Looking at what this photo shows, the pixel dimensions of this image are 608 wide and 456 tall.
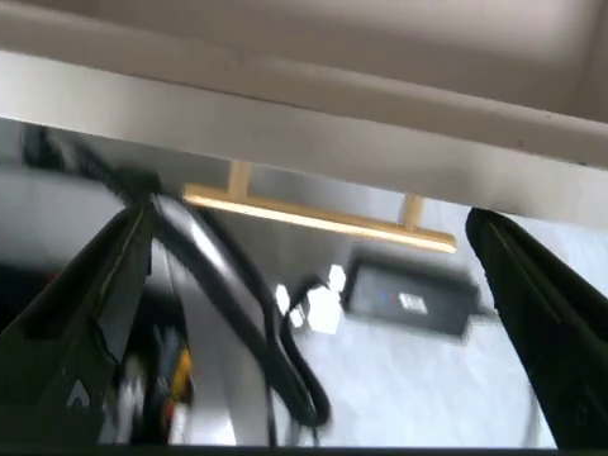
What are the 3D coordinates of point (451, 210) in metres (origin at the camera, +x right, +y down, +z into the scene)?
(0.233, -0.027, 0.669)

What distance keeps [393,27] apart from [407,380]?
61.9 centimetres

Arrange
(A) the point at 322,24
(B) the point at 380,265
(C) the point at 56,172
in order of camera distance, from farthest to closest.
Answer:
1. (B) the point at 380,265
2. (C) the point at 56,172
3. (A) the point at 322,24

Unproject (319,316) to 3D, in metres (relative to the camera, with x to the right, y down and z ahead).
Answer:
(0.026, 0.149, 0.705)

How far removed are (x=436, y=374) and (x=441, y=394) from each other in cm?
4.3

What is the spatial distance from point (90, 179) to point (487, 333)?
0.653m

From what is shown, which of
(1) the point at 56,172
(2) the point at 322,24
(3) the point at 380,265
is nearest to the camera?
(2) the point at 322,24

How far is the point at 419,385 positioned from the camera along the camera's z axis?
73.9cm

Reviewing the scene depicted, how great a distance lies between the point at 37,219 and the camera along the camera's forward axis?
0.434 meters

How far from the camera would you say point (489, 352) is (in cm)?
72.5

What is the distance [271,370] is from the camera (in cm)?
46.9

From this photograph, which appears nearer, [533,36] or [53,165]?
[533,36]

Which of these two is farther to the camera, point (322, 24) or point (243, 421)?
point (243, 421)

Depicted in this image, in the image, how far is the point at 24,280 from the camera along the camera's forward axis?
1.480 ft

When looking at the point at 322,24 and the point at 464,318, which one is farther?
the point at 464,318

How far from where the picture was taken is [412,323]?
2.295 feet

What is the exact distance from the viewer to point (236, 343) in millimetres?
456

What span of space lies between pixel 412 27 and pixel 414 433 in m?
0.716

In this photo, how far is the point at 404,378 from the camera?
2.411ft

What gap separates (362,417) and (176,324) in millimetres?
450

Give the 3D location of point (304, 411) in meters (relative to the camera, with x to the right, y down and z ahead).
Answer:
(0.000, 0.218, 0.493)

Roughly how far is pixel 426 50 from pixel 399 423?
678 mm

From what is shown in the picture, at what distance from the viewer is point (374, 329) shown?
0.712 meters
